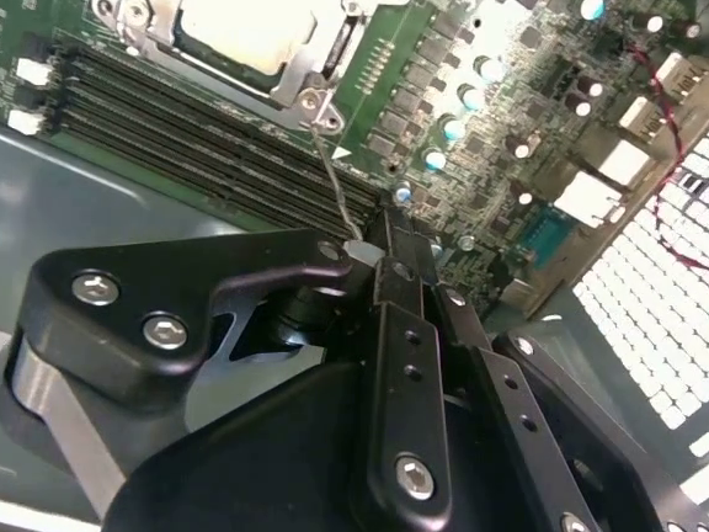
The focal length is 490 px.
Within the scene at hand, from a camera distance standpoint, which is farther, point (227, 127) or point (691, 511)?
point (227, 127)

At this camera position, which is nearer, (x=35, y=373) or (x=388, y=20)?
(x=35, y=373)

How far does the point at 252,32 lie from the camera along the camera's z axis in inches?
7.07

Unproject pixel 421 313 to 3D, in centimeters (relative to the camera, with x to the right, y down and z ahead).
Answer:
(1.5, 1.0, 10.7)

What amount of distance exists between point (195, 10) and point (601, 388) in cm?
19.8

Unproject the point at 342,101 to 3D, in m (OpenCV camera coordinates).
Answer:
(-0.005, -0.067, 0.199)

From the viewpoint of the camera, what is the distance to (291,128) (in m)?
0.20

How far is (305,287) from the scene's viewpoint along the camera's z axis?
4.05 inches

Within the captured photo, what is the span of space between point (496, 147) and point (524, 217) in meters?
0.04

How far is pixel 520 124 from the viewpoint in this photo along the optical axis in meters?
0.20

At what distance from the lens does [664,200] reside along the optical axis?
17.7 cm

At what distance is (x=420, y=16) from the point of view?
0.18 m

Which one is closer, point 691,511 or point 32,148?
point 691,511

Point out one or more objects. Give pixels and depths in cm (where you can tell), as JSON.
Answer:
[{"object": "cpu cover", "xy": [351, 22], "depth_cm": 18.1}, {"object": "thin wire cpu locking lever", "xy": [336, 186]}]

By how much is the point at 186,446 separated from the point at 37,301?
0.094 ft

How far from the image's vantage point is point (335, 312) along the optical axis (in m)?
0.11

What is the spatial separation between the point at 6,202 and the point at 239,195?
85 mm

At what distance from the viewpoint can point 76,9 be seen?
18.2cm
